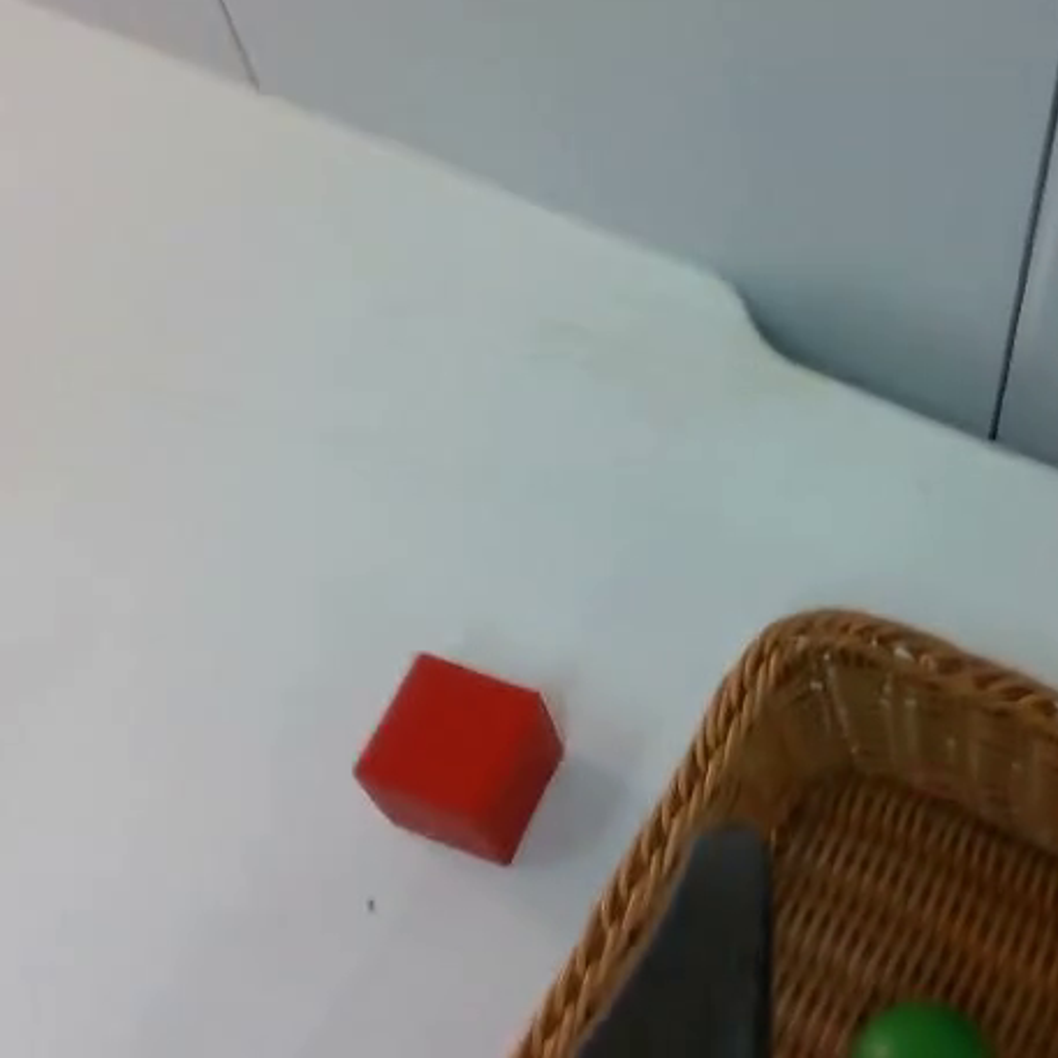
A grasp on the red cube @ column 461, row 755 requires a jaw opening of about 6.1 cm.
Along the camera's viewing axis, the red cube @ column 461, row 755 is 46.8 cm out.
